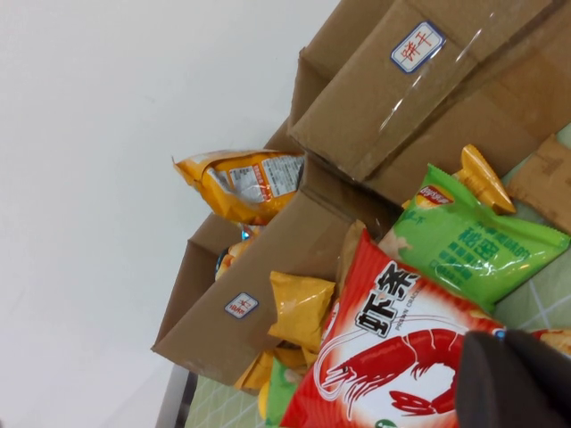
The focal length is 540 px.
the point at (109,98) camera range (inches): 27
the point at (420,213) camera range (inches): 18
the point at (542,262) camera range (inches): 16
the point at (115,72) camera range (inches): 26
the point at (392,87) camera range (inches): 18
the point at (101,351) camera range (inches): 38
